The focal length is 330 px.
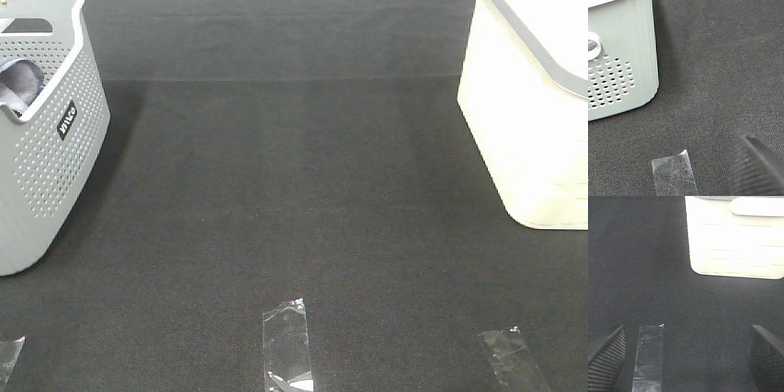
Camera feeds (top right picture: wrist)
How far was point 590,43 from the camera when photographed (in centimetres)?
34.0

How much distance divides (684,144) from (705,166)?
0.038m

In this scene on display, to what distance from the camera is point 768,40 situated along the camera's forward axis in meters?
0.507

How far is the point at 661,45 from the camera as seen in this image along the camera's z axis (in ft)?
1.663

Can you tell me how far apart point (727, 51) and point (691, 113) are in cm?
12.2

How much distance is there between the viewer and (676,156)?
39.5cm

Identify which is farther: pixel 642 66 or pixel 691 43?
pixel 691 43

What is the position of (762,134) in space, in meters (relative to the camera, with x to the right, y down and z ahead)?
(0.091, 0.043, 0.411)

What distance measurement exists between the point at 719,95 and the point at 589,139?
17.8 cm

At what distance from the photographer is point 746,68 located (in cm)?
47.5

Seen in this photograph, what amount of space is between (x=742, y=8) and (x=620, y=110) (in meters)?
0.277

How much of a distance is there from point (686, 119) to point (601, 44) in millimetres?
155

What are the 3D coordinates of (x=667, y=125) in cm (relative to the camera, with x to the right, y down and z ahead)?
(-2.3, 3.4, 42.1)

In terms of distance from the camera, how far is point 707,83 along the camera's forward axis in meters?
0.460

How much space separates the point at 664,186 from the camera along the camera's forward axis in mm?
375

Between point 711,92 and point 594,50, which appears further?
point 711,92

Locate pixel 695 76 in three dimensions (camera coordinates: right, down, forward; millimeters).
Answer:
(13, -30, 468)

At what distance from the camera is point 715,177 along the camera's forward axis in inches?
14.95

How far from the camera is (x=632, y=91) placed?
401 millimetres

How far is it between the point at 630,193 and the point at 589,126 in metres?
0.105
